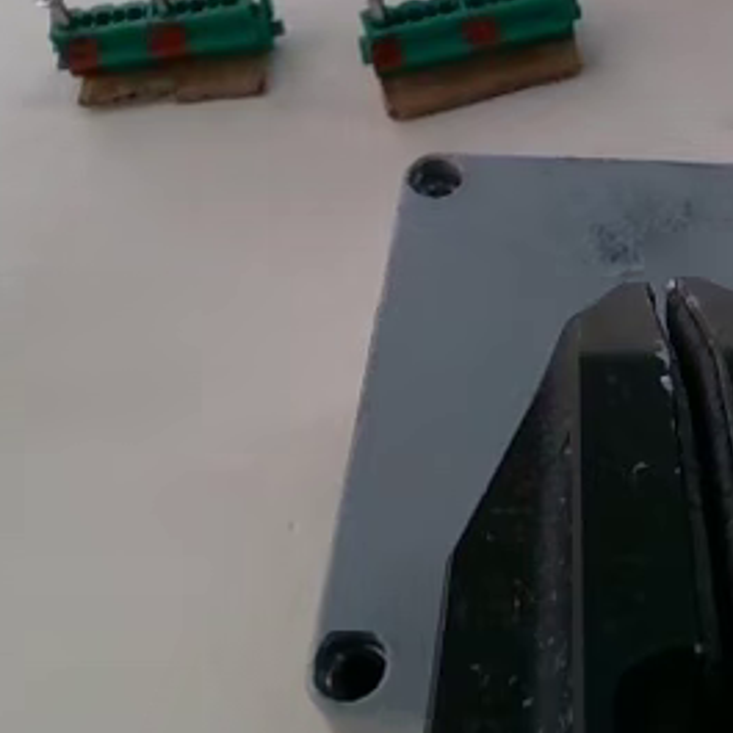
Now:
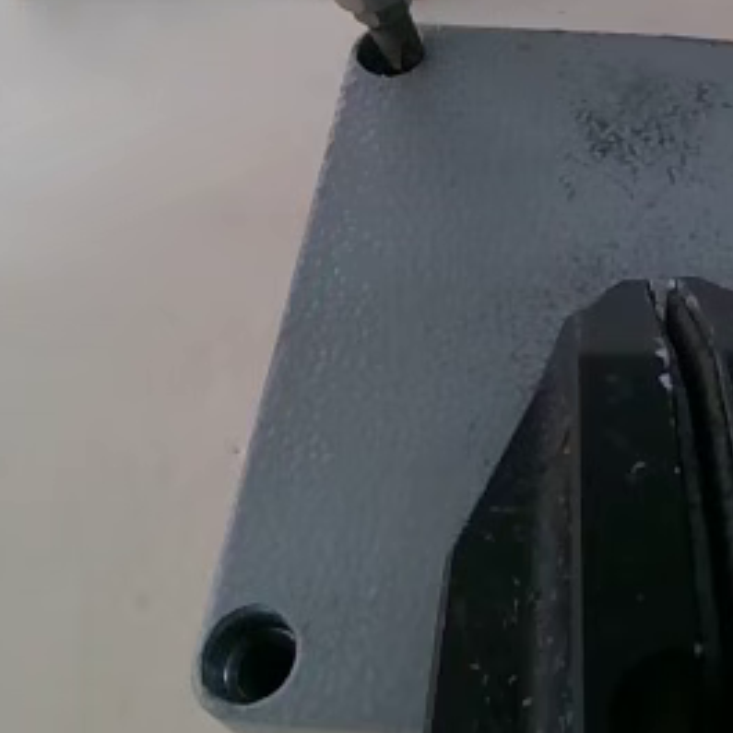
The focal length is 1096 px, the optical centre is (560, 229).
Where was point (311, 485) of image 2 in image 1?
[388, 520]
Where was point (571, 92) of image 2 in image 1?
[580, 207]
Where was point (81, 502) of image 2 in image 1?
[160, 558]
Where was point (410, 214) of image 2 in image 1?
[456, 307]
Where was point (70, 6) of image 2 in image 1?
[132, 127]
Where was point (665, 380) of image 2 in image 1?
on the gripper
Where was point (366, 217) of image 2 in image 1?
[421, 310]
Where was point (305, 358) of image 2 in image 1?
[378, 422]
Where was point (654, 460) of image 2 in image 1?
on the gripper
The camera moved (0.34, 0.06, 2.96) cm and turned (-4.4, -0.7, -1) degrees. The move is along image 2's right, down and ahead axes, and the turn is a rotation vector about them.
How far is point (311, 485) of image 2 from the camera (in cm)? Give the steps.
Same point in image 1: (388, 520)
Lens distortion: small
Without the rotation = (388, 520) rotated by (4.4, 0.7, 1) degrees = (400, 428)
Shift in x = 400 - 311 = 89 px
Pixels from centre = 400 - 560 = -160 px
Depth = (focal length * move right - pixels from centre * move ahead) / shift = (1096 * 0.34 - (-160) * 2.96) / 89 = (372.64 - (-473.6)) / 89 = 846.24 / 89 = 9.5 cm
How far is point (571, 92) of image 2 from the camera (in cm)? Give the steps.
Same point in image 1: (580, 207)
Lens distortion: small
Without the rotation = (580, 207) rotated by (4.4, 0.7, 1) degrees = (595, 123)
Shift in y = 123 - 92 = 31 px
Pixels from centre = 123 - 229 = -106 px
Depth = (focal length * move down - pixels from centre * move ahead) / shift = (1096 * 0.06 - (-106) * 2.96) / 31 = (65.76 - (-313.76)) / 31 = 379.52 / 31 = 12.2 cm
